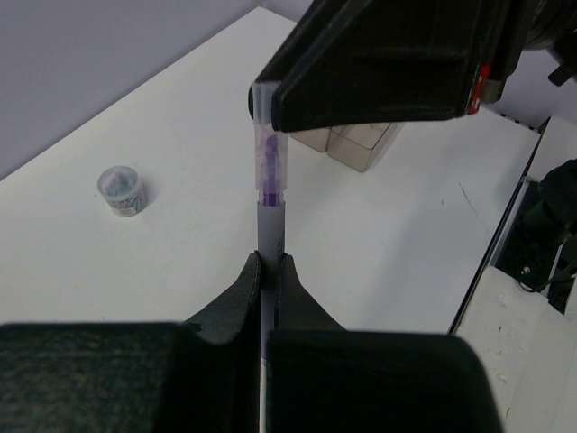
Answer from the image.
Report the depth value at pixel x=559, y=263. Tell me briefly. About 0.541 m.
Which one is farther, camera-wise: pixel x=264, y=224 or pixel x=177, y=269? Tell me briefly. I'd go with pixel x=177, y=269.
How far is pixel x=473, y=76 from pixel x=518, y=23? Tell me briefly. About 0.024 m.
Please compute the straight-line distance between pixel x=176, y=206 and pixel x=559, y=263. Tell me briefly. It comes to 0.606 m.
How far does the camera sit from pixel x=319, y=264? Tell me briefly. Maybe 0.520 m.
From the camera's viewpoint, is pixel x=473, y=76 closer in than pixel x=176, y=206? yes
